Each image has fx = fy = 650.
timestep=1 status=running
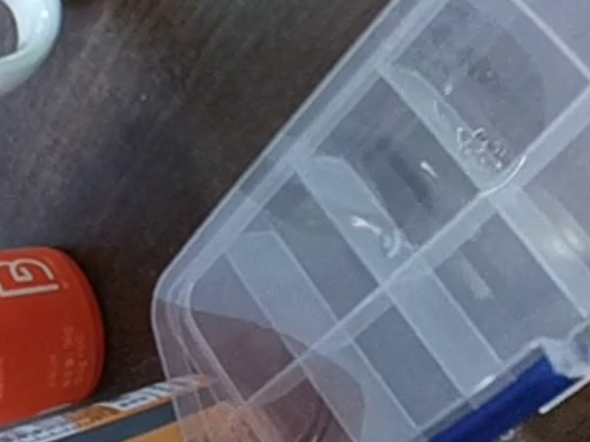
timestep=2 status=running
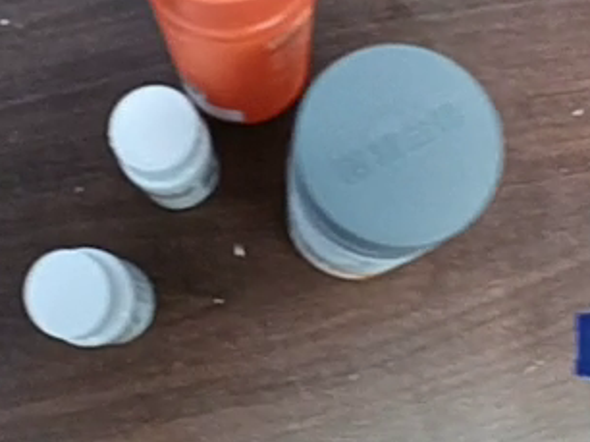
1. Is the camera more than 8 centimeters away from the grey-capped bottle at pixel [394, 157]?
yes
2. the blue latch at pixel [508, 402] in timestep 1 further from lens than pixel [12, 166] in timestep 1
no
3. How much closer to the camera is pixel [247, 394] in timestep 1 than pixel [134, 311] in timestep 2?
10.4 centimeters
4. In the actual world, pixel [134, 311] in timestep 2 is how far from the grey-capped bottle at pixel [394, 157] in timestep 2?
11.3 centimeters
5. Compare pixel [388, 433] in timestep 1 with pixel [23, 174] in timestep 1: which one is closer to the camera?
pixel [388, 433] in timestep 1
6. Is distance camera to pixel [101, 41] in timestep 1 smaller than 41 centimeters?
yes
